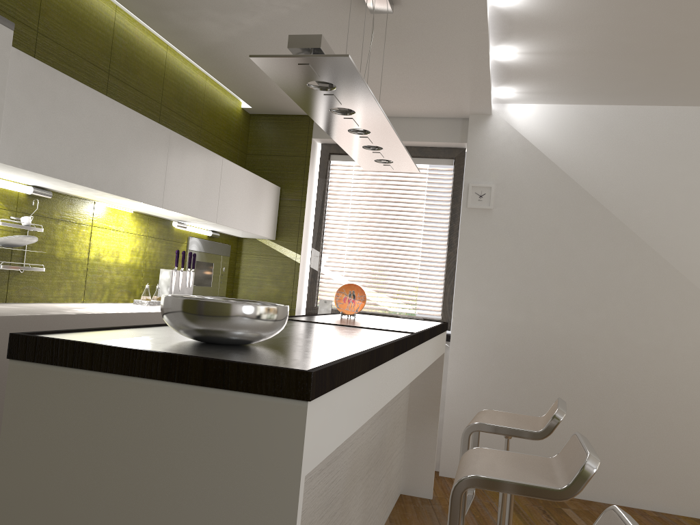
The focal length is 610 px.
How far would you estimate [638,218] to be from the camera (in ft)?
13.7

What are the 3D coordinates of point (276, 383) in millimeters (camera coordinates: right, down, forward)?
(-135, 221, 1112)

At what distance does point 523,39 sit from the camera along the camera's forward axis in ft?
11.0

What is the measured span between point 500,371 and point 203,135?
2.71 m

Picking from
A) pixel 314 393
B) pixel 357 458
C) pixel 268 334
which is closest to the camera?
pixel 314 393

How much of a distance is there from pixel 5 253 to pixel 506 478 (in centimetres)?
228

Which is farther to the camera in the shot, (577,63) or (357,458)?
(577,63)

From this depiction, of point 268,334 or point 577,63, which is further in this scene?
point 577,63

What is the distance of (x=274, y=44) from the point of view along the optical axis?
352 centimetres

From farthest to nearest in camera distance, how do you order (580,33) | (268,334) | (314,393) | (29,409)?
(580,33), (268,334), (29,409), (314,393)

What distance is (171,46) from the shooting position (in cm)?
381

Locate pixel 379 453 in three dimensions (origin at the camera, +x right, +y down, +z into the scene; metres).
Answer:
(0.15, 0.96, 3.04)

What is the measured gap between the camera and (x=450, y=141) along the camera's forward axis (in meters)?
4.65

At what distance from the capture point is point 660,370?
4095mm

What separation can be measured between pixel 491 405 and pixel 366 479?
1.84 metres

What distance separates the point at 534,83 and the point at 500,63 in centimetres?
42

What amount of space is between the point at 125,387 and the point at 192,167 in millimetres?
2540

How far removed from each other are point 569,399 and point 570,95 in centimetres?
210

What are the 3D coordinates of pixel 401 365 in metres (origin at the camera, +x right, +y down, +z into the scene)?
(0.18, 0.37, 2.16)

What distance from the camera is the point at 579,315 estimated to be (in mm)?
4242

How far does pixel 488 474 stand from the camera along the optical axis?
1.94 meters

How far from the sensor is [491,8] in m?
3.04

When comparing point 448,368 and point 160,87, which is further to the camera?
point 448,368
